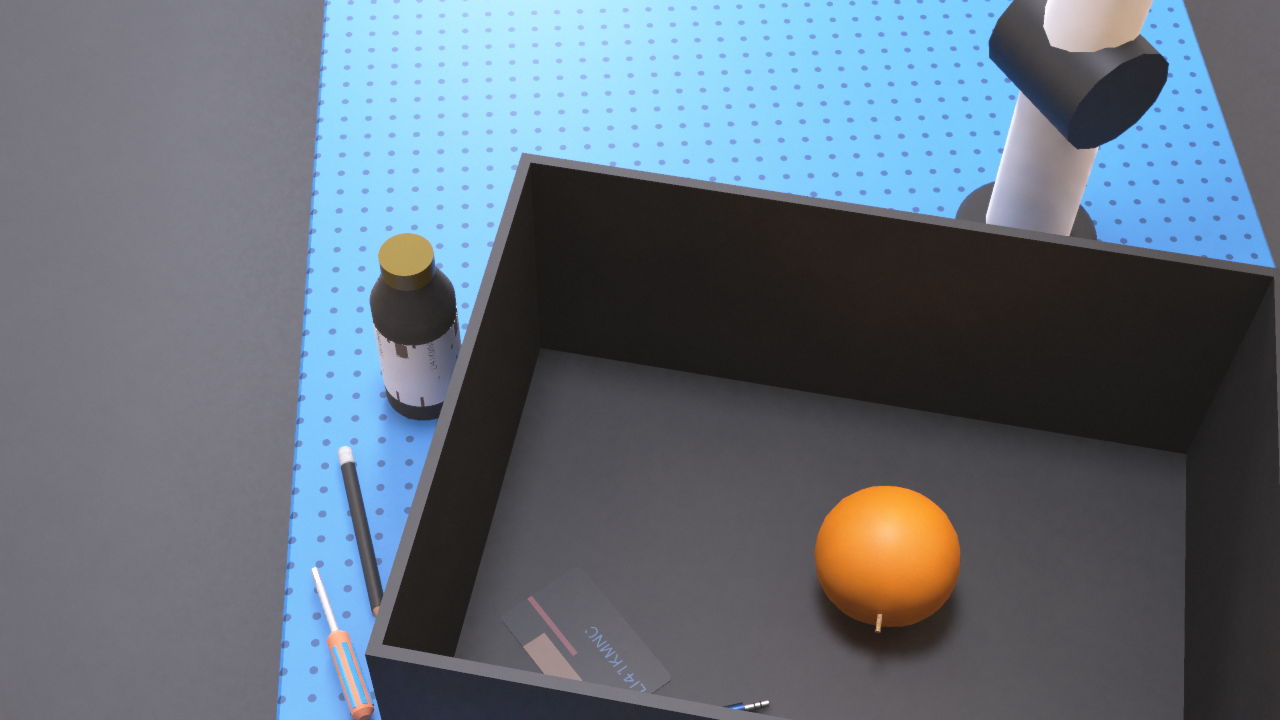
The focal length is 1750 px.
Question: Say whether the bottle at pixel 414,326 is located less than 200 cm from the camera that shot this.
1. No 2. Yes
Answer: 2

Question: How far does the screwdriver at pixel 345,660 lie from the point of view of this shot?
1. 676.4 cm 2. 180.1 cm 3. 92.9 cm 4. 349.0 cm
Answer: 3

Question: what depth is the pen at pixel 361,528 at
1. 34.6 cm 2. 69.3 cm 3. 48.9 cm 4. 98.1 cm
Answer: 4

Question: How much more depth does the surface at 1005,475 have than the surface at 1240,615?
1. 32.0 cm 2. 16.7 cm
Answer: 2

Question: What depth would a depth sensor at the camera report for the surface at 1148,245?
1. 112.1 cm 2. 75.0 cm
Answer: 1

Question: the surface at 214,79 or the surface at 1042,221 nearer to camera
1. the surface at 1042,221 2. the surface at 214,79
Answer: 1

